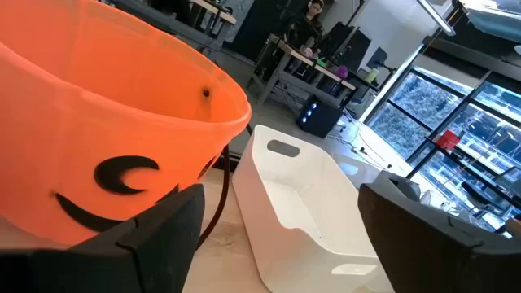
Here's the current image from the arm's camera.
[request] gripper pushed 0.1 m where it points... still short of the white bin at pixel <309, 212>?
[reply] yes
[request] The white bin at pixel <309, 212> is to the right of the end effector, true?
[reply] yes
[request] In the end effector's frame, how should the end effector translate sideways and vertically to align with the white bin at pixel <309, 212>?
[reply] 0.061 m to the right; 0.171 m down
